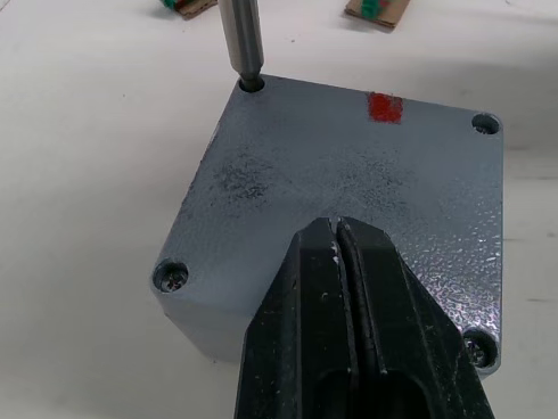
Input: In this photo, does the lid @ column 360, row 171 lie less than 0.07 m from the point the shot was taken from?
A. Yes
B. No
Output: B
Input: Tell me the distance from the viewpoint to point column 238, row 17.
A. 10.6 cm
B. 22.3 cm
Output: A
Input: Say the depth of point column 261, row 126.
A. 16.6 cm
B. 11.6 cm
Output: B
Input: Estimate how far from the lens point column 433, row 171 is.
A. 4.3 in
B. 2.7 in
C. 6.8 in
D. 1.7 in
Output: A
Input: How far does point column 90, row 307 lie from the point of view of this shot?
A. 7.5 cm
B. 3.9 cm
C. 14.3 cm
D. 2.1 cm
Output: C
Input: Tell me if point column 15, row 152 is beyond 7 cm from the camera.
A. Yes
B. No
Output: A
